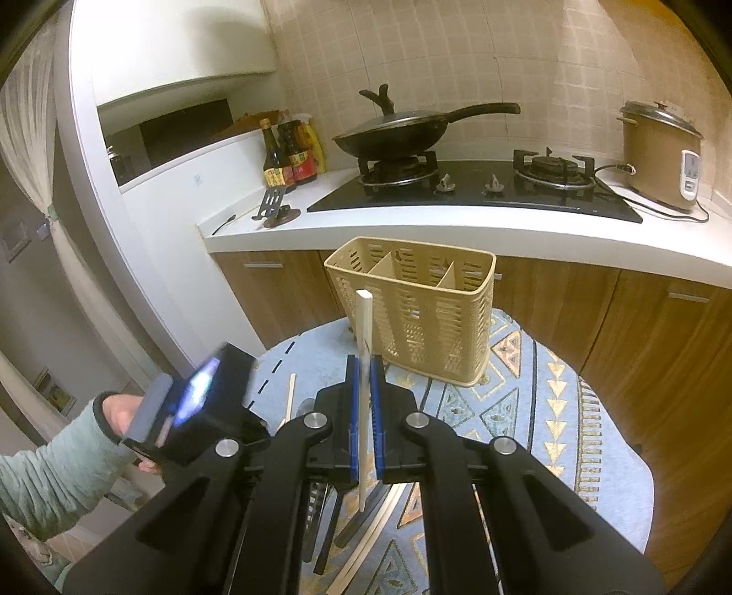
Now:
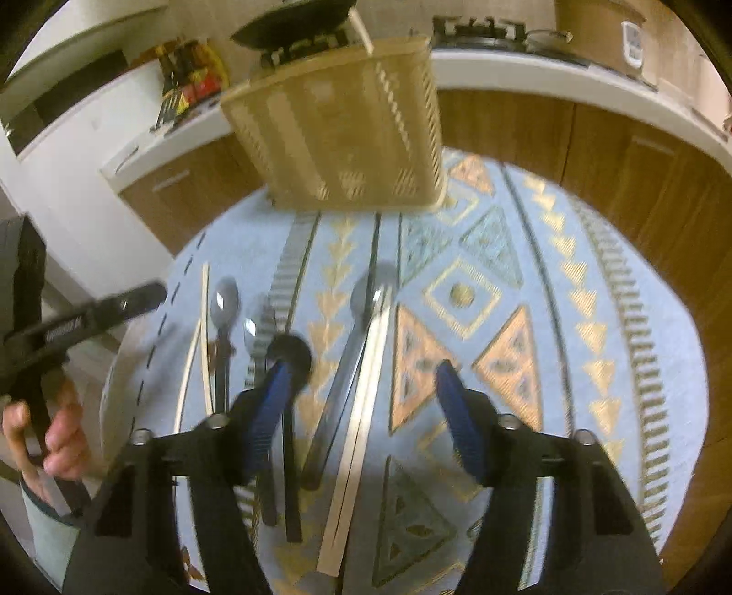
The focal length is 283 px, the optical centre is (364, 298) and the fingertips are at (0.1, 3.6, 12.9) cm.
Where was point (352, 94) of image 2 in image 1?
[428, 308]
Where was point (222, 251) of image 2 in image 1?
[307, 366]
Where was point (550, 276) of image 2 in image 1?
[533, 451]
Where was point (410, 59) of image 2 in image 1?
[472, 298]
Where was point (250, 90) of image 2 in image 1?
[352, 273]
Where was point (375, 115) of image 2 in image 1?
[442, 324]
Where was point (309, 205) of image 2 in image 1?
[382, 354]
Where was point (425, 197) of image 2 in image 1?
[465, 377]
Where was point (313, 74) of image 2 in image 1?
[403, 285]
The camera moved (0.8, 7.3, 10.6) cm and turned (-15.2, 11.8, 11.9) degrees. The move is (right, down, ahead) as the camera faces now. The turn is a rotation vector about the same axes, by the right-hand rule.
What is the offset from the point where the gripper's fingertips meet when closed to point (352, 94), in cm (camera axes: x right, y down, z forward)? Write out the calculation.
In image 1: (428, 308)
Lens distortion: too large to triangulate
Estimated depth ≈ 15.7 cm
Right of the camera ≈ -0.8 cm
Down from the camera ≈ -13.9 cm
From the fingertips = (right, down, depth) − fingertips = (-0.8, -13.9, 15.7) − (0.1, 3.6, 12.9) = (-0.9, -17.5, 2.8) cm
Would the fingertips close on that exact spot? no
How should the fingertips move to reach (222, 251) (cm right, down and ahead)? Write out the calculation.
In image 1: (307, 366)
Lens distortion: too large to triangulate
Estimated depth ≈ 28.8 cm
Right of the camera ≈ -16.0 cm
Down from the camera ≈ -5.3 cm
From the fingertips = (right, down, depth) − fingertips = (-16.0, -5.3, 28.8) − (0.1, 3.6, 12.9) = (-16.1, -8.9, 15.9) cm
Would the fingertips close on that exact spot? no
